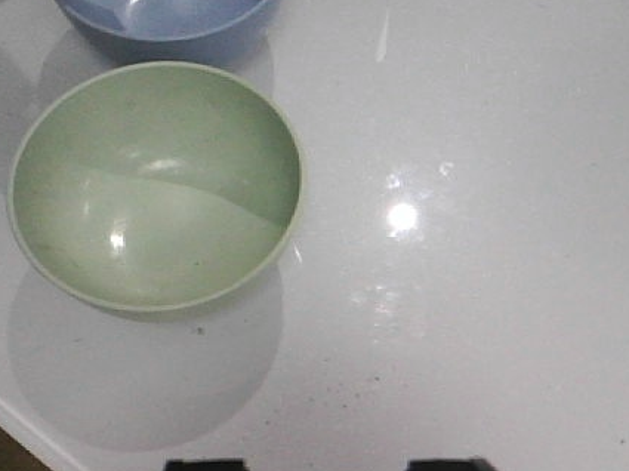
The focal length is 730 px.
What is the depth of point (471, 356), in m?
0.362
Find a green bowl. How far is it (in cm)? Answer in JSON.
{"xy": [156, 184], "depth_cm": 38.2}
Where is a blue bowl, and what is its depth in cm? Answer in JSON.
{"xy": [153, 11], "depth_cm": 44.8}
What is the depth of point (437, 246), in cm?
38.6
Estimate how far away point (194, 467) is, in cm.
10.9
